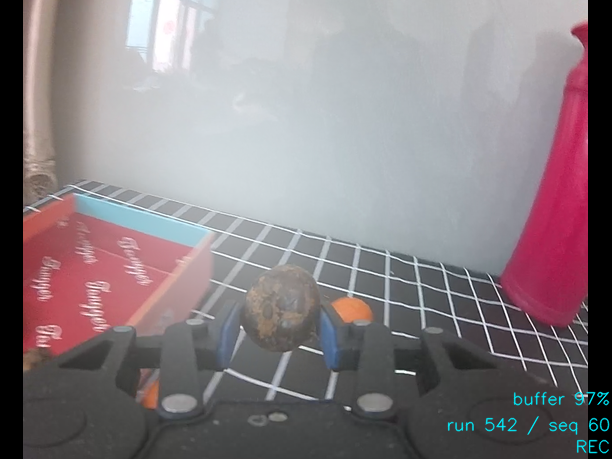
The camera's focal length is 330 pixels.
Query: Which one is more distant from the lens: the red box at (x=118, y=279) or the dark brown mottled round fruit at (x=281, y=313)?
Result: red box
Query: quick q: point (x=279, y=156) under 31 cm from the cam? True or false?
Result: False
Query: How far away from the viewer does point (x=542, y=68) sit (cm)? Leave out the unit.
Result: 31.7
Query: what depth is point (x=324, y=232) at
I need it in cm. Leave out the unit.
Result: 45.9
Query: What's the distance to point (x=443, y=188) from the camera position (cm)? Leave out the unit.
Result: 40.8
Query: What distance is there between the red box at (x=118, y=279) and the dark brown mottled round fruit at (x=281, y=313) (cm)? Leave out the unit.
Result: 22.4
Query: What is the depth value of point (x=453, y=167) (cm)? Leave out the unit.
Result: 39.6
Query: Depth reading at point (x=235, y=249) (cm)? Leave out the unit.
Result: 35.9
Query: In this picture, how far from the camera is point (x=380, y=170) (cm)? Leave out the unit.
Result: 41.6
